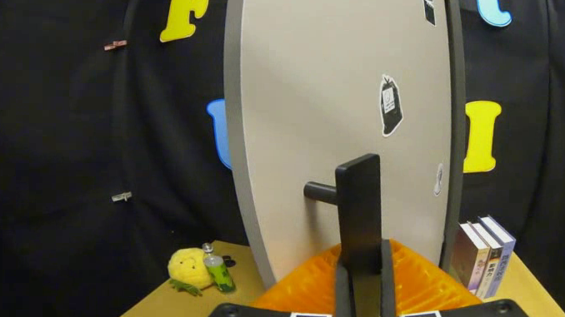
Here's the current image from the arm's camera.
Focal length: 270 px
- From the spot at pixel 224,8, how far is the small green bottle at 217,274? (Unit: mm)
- 942 millimetres
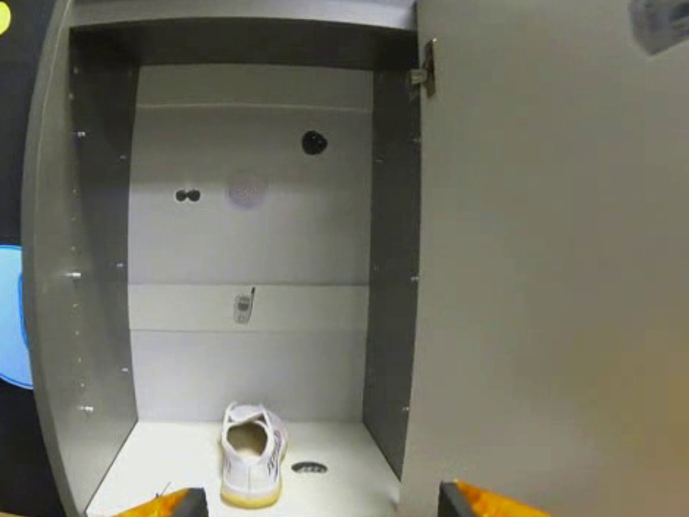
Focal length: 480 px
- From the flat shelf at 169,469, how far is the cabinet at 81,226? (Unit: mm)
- 334 millimetres
